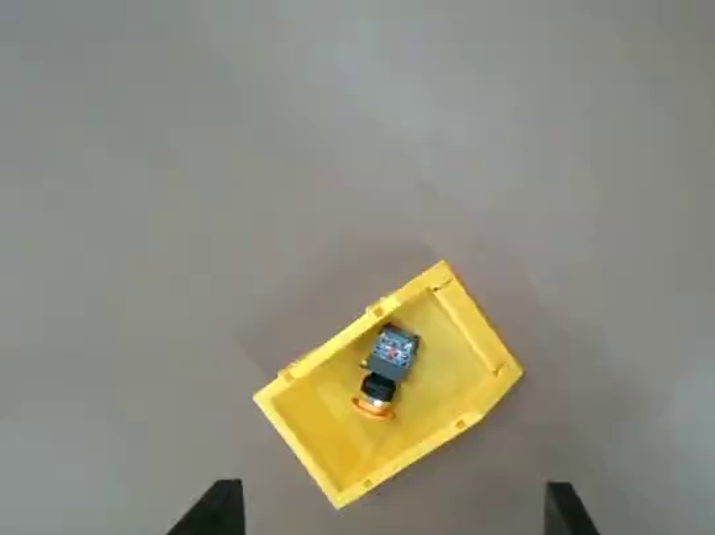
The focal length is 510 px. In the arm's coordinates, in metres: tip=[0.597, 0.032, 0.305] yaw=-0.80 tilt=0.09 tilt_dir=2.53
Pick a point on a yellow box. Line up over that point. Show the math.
Yellow box: at (465, 369)
Going straight down, the gripper lands at: (450, 333)
Error right in the picture ≈ 0.012 m
Error up in the picture ≈ -0.032 m
Picture right, in the arm's axes = (cos(yaw), sin(yaw)) = (cos(-0.80), sin(-0.80)) = (0.697, -0.717)
Picture up, in the arm's axes = (-sin(yaw), cos(yaw)) = (0.717, 0.697)
Move = error right × picture right + error up × picture up = 0.012 × (0.697, -0.717) + (-0.032) × (0.717, 0.697) = (-0.015, -0.031) m
Target = tip + move = (0.597, 0.032) + (-0.015, -0.031) = (0.582, 0.001) m
Distance to move = √((-0.015)² + (-0.031)²) = 0.034 m
Lined up to begin with (within 0.02 m)? 0.034 ≥ 0.02, so no
